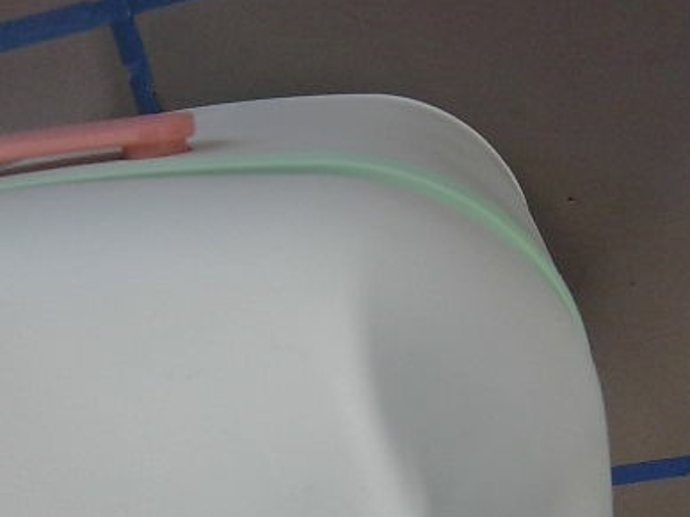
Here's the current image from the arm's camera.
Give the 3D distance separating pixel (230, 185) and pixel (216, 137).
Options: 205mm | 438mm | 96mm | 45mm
45mm
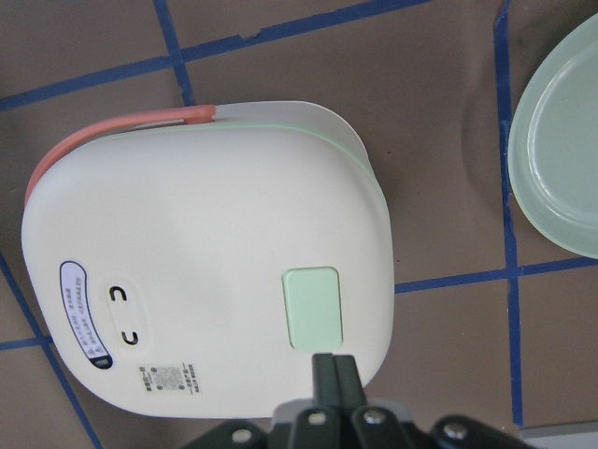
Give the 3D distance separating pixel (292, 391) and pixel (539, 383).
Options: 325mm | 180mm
325mm
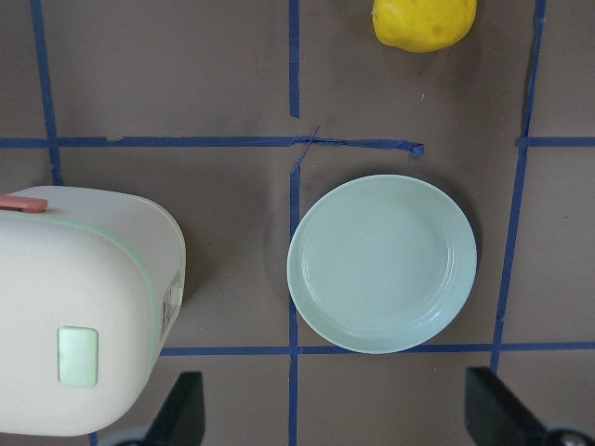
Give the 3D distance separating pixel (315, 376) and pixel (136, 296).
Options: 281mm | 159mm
281mm
